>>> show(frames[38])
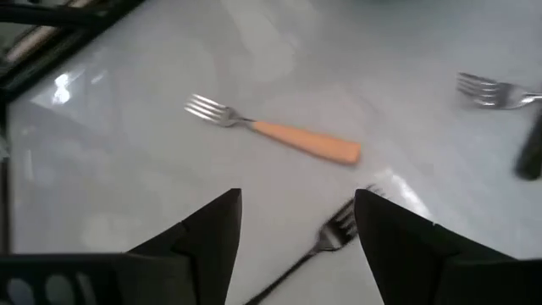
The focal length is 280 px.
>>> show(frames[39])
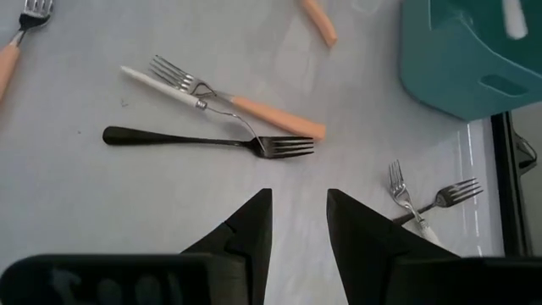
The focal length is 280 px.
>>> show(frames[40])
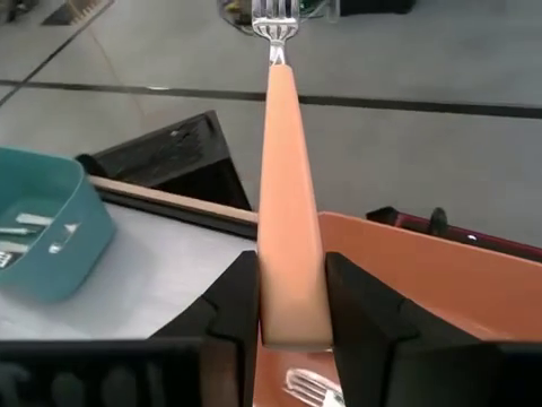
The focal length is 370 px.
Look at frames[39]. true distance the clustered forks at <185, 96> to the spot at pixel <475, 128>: 17 inches.
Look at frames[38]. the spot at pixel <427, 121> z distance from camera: 10 inches.
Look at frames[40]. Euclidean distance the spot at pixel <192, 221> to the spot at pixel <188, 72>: 84 inches.
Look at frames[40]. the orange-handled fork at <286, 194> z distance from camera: 5 inches.
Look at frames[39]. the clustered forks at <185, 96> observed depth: 11 inches.
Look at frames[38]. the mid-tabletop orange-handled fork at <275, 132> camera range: 11 inches.
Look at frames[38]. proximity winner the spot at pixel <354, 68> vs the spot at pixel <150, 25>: The spot at pixel <354, 68>.
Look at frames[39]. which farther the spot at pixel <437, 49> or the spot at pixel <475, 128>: The spot at pixel <475, 128>.
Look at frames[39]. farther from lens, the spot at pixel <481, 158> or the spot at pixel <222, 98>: The spot at pixel <481, 158>.
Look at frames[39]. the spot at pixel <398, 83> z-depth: 16 inches.
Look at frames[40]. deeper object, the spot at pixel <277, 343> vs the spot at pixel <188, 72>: The spot at pixel <188, 72>.
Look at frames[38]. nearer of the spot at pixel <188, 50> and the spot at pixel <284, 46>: The spot at pixel <284, 46>.
